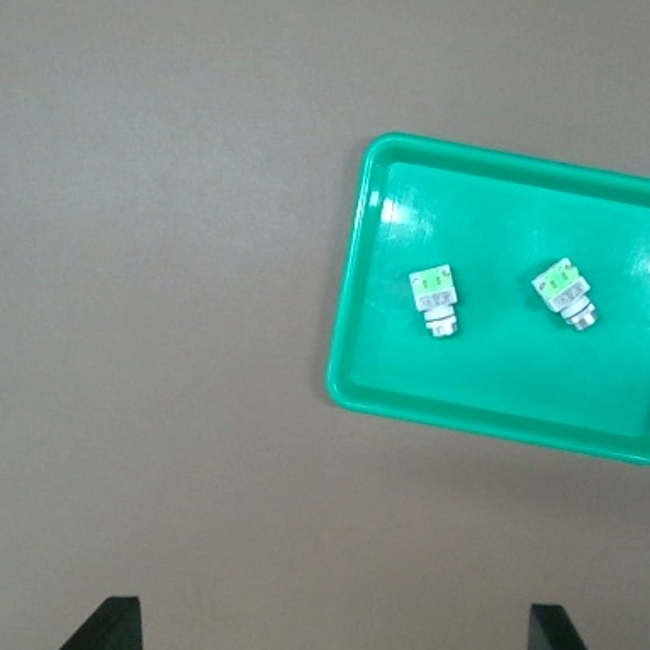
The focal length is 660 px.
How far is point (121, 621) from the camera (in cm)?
14.0
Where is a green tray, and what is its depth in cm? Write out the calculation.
Position in the image: (606, 387)
Edges: (505, 437), (556, 163)
Span in the image = √((556 − 505)² + (437 − 163)²) = 279 px
Real span ≈ 25.0 cm
Depth = focal length × real span ÷ span in the image = 660 × 25.0 ÷ 279 = 59.1 cm
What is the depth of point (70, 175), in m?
0.617
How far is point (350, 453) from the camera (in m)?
0.657
